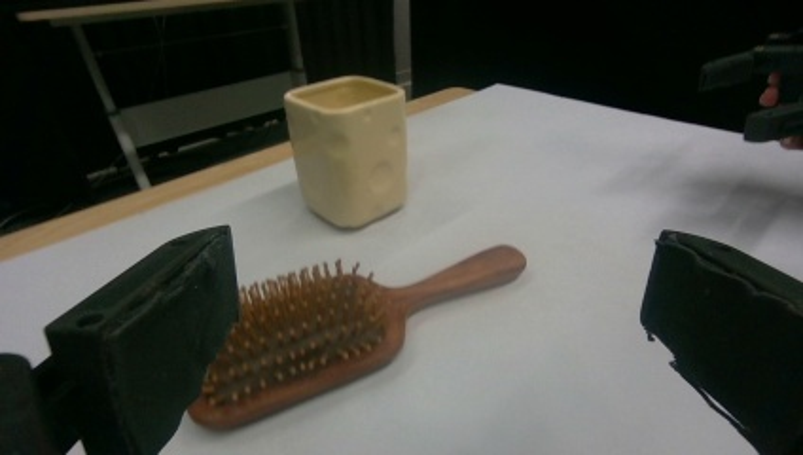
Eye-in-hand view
Along the image's vertical axis, the cup near x=347, y=120 is displaced from the handle near x=495, y=266 in this direction: up.
To place the handle near x=495, y=266 at the cup near x=347, y=120, the robot would have to move it horizontally to the left in the image.
If the hairbrush near x=317, y=334 were picked up and set down at the handle near x=495, y=266, it would have traveled across the image to the right.
Sliding the cup near x=347, y=120 over to the hairbrush near x=317, y=334 would move it in the image in this vertical direction: down.
